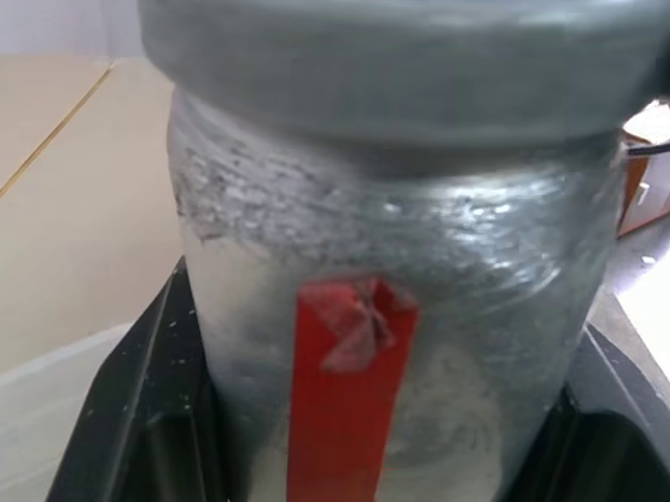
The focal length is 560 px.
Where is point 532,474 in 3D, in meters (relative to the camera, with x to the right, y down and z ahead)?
(0.023, 0.026, 0.069)

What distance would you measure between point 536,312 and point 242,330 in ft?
0.10

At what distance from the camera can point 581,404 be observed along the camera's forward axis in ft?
0.21

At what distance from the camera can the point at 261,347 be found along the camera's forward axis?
0.06 metres

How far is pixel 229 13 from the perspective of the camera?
0.05 meters

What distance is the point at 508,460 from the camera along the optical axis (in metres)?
0.07

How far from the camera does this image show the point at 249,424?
2.47 inches

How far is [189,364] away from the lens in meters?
0.06

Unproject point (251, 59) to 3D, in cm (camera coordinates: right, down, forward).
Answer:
(-0.7, -1.7, 4.9)

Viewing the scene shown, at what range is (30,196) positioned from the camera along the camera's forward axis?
0.39 m

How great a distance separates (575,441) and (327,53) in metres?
0.05

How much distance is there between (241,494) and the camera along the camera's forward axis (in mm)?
71

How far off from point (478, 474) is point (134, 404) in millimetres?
39

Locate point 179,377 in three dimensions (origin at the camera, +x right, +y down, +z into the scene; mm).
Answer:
(-17, 14, 62)

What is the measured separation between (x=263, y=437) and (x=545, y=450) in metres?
0.03

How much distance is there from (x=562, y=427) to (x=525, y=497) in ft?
0.04

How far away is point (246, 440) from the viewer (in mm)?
64

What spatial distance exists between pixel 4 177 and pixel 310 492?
1.410ft
